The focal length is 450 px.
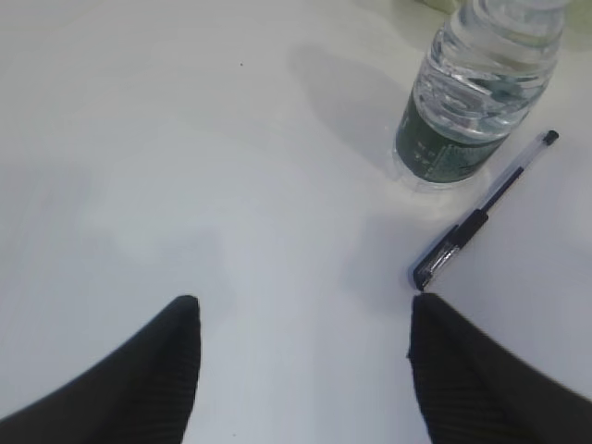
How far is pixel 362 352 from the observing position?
284mm

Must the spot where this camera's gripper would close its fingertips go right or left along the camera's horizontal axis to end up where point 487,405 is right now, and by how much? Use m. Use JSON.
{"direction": "right", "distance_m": 0.029}

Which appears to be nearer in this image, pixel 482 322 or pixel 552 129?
pixel 482 322

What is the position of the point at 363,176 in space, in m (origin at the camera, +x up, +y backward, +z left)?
(0.022, -0.323, -0.048)

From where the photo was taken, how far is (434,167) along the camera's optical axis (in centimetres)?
27.1

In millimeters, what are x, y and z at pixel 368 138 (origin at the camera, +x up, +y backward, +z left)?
(50, -332, -52)

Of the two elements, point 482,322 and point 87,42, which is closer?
point 482,322

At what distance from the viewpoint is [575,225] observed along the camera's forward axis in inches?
12.07

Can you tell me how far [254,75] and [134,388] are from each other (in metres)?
0.304

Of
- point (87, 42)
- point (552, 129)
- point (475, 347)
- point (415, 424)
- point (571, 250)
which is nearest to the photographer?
point (475, 347)

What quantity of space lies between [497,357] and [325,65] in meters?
0.301

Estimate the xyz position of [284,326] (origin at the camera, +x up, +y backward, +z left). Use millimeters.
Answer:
(-77, -291, 8)

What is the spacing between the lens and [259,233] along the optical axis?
1.021ft

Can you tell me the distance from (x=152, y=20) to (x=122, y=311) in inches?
9.10

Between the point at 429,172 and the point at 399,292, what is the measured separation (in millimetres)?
80

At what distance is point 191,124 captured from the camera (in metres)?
0.340

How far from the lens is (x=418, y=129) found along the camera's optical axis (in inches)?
9.94

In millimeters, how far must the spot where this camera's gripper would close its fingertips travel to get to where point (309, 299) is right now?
178

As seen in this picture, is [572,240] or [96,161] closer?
[572,240]

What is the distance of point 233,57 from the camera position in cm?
35.8

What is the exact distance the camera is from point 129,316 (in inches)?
11.62

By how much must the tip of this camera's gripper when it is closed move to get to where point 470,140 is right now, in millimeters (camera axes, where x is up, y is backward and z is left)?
(66, -115, -87)

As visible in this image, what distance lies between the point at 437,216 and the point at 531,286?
72mm

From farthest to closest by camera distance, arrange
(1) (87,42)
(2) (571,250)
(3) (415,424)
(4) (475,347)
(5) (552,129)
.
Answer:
(1) (87,42) > (5) (552,129) > (2) (571,250) > (3) (415,424) > (4) (475,347)

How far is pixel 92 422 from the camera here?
0.218 ft

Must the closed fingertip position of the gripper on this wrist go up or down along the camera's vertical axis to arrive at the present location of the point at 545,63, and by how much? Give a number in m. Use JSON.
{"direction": "up", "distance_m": 0.092}

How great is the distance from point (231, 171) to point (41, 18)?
0.697 feet
